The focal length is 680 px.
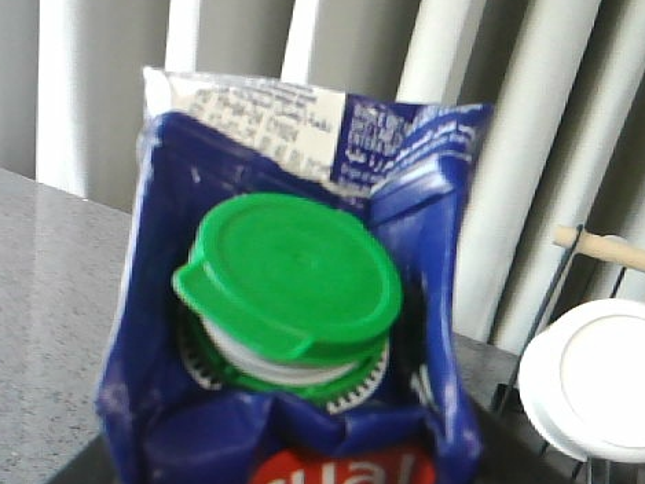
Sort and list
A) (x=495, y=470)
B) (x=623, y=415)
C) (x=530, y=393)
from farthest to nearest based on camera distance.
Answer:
(x=530, y=393) > (x=623, y=415) > (x=495, y=470)

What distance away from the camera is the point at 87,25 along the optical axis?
65.5 cm

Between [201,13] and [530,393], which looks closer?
[530,393]

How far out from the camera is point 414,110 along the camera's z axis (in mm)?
129

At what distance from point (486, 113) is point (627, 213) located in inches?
18.93

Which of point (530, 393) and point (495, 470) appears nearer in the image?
point (495, 470)

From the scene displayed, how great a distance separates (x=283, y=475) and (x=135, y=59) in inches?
26.04

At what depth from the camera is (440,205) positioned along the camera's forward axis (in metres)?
0.106

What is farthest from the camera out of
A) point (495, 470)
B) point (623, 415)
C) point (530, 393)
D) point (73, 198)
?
point (73, 198)

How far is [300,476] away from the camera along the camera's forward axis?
0.089 meters

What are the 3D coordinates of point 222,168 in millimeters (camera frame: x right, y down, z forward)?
(-16, -12, 109)

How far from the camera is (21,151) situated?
0.766m

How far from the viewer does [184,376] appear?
0.090m

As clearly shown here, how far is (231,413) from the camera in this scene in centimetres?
8.7

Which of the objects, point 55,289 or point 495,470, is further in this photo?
point 55,289

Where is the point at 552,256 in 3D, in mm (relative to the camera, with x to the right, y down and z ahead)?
(191, 12, 570)

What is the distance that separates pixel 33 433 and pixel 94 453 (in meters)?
0.372

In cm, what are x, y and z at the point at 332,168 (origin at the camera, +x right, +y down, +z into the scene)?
(0.2, -1.3, 11.9)

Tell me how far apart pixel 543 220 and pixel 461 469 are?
20.24 inches

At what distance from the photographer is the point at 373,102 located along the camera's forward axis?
0.128 m

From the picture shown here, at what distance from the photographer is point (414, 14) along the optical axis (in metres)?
0.589

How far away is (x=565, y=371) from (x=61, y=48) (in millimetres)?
548

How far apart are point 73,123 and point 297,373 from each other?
664 millimetres
